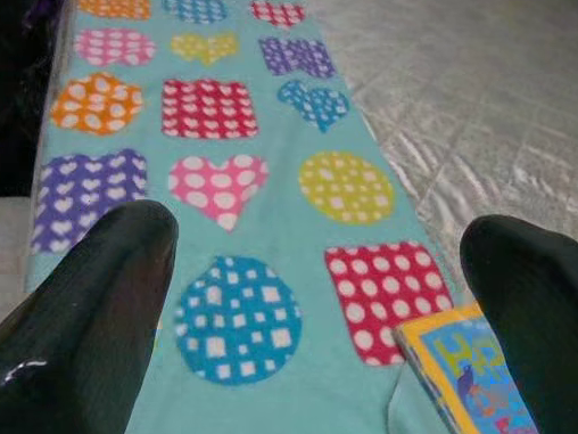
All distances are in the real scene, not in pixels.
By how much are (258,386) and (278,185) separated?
0.258m

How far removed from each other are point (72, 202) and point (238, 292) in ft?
0.668

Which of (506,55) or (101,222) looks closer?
(101,222)

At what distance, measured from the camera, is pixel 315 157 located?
0.635 metres

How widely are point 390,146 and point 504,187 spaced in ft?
0.588

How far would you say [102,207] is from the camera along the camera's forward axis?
19.31 inches

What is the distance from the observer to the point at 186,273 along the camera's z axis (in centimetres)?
46.3

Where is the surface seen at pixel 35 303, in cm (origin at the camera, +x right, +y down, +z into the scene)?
(-3.5, 1.2, 6.5)

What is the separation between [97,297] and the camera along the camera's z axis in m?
0.066

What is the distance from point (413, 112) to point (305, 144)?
24.5 centimetres

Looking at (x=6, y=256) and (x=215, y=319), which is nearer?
(x=215, y=319)

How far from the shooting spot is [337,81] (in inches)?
31.36

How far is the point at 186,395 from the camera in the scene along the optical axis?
383 millimetres

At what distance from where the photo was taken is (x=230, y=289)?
1.512ft

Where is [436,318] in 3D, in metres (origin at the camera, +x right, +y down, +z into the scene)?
(0.154, 0.105, 0.481)

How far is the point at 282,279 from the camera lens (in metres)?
0.483

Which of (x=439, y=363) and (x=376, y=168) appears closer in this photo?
(x=439, y=363)

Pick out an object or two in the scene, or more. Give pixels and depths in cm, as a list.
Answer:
- book [482, 394]: 43.2 cm
